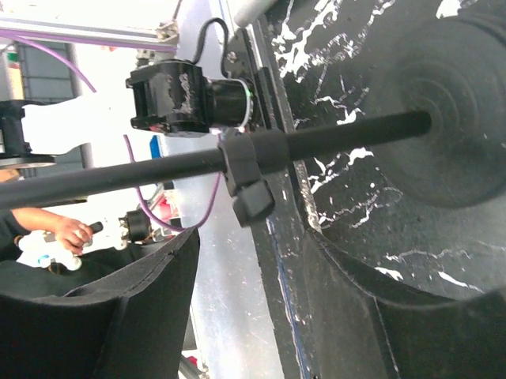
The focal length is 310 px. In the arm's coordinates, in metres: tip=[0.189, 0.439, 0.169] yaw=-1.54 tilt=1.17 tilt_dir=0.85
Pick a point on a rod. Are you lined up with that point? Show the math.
Rod: at (30, 193)
Spot straight below the gripper: (430, 201)
Offset right in the image ≈ -0.030 m
Offset up in the image ≈ 0.024 m
Image right, in the arm's axes = (cos(yaw), sin(yaw)) = (cos(-1.54), sin(-1.54)) = (0.031, -1.000)
Image up, in the arm's axes = (-sin(yaw), cos(yaw)) = (1.000, 0.031)
Move = offset right × image right + offset up × image up = -0.030 × (0.031, -1.000) + 0.024 × (1.000, 0.031) = (0.023, 0.031) m
New position = tip + move = (0.189, 0.439) + (0.023, 0.031) = (0.212, 0.470) m
Length of the move = √(0.023² + 0.031²) = 0.039 m
Lined up (within 0.02 m)? 0.039 ≥ 0.02, so no
